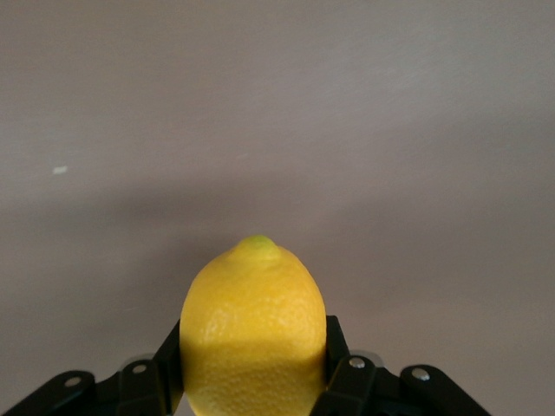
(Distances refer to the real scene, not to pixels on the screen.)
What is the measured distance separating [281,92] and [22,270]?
233 millimetres

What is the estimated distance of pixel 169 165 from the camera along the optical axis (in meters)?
0.240

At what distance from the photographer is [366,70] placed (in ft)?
0.767

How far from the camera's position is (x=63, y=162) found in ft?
0.775

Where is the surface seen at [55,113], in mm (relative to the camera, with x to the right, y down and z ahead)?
(-155, -66, 230)

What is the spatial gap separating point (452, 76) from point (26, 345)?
380mm

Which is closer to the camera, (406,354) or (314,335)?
(314,335)

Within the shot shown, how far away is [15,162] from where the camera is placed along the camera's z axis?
9.23 inches

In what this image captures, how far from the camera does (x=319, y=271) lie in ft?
0.854

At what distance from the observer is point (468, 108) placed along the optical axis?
0.242 metres

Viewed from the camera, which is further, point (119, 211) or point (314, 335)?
point (119, 211)

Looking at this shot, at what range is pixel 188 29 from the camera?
0.223 metres

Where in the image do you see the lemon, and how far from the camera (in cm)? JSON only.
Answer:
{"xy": [253, 329], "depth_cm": 11.1}

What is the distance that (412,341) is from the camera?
0.276m

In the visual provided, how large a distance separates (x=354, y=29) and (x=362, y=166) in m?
0.095

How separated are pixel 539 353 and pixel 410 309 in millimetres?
124

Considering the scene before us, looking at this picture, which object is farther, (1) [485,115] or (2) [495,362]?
(2) [495,362]

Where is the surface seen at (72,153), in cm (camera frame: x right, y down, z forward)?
(-14.7, -3.9, 23.5)
